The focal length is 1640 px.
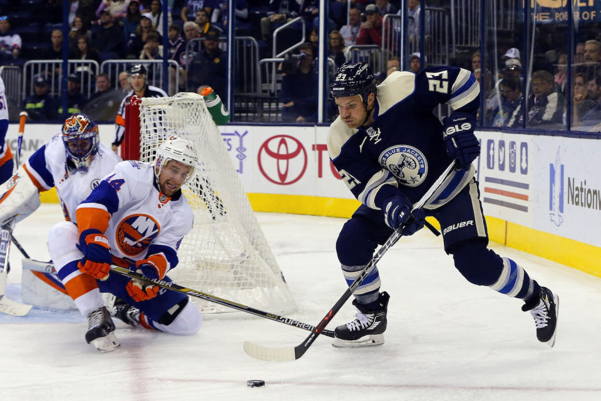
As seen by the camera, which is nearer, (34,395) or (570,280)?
(34,395)

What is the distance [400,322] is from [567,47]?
9.89 feet

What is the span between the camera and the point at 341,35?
43.9 ft

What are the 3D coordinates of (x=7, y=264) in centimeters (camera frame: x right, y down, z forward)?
(-132, 29, 738)

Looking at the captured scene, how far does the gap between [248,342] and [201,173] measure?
7.29ft

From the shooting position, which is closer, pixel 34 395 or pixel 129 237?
pixel 34 395

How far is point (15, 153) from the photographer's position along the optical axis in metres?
14.4

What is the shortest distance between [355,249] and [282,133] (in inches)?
295

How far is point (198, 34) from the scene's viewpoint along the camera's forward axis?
14.6m

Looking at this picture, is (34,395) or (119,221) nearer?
(34,395)

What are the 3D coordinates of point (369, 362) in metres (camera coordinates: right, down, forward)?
(0.23, 0.54, 5.43)

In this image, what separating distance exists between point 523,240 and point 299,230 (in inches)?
90.7

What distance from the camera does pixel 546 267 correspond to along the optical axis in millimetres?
8609

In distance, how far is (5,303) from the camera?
6.75 meters

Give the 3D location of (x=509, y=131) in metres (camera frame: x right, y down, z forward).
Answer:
(1.25, -0.41, 9.78)

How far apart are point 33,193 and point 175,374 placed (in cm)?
179

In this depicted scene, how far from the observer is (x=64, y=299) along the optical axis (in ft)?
22.2

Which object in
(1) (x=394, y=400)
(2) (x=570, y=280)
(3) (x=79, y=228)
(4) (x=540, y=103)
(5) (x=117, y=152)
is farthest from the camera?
(5) (x=117, y=152)

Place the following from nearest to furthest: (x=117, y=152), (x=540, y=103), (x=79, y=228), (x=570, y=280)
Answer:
1. (x=79, y=228)
2. (x=570, y=280)
3. (x=540, y=103)
4. (x=117, y=152)

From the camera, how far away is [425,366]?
532cm

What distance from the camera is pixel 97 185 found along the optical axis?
643 centimetres

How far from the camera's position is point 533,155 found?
9.23m

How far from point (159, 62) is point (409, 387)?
10.1m
